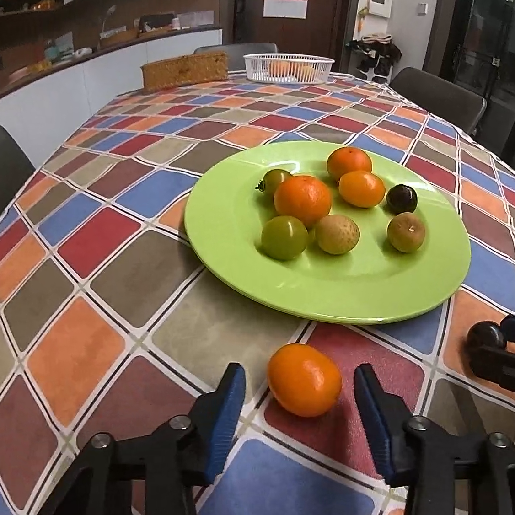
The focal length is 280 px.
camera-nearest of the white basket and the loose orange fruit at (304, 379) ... the loose orange fruit
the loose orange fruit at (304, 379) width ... 0.03 m
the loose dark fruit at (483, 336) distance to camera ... 0.14 m
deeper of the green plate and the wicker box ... the wicker box
